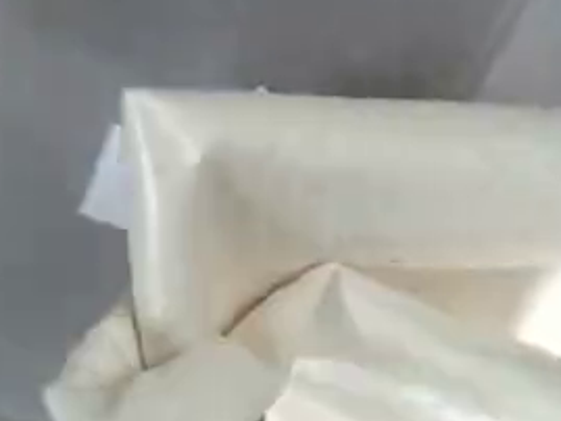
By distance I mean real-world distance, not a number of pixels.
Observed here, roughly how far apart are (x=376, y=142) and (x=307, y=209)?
2.0cm

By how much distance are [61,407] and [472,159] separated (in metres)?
0.097

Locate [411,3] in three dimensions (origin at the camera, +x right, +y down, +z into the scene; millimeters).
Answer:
(51, -81, 313)

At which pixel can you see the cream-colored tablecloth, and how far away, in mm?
(401, 236), 174 mm

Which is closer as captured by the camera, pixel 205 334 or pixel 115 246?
pixel 205 334

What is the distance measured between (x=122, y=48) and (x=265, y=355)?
0.197m

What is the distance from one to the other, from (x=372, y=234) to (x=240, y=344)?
0.121 ft

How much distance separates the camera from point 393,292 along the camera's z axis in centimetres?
16.9

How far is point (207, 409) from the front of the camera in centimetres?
12.6

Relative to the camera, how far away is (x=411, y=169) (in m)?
0.170

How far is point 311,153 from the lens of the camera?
16.5cm

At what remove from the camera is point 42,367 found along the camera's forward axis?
0.385 m

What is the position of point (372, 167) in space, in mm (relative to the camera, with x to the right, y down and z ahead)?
(19, -9, 168)

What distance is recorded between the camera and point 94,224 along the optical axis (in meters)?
0.352

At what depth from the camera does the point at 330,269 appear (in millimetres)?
167

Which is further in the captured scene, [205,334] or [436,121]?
[436,121]

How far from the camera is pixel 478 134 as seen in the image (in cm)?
17.5

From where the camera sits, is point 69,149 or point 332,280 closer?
point 332,280
